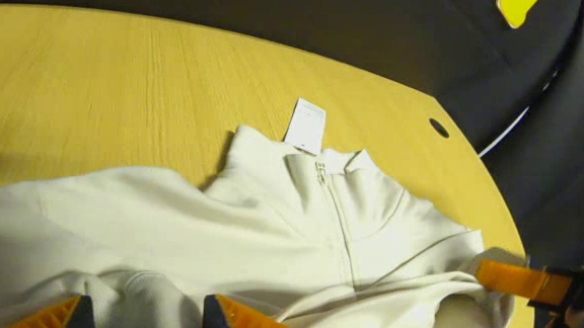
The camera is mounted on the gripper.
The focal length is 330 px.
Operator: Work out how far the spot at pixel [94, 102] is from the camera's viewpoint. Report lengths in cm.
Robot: That's 23.1 cm.
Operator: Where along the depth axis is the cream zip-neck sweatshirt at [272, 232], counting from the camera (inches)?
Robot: Estimated at 9.0 in.
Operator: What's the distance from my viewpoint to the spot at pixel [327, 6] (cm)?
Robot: The spot at pixel [327, 6] sits about 41.8 cm away.
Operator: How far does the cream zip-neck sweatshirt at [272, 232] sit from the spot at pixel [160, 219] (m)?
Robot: That's roughly 0.080 m.
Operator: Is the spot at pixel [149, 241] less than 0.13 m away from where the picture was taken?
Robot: no
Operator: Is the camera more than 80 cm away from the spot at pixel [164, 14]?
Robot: no
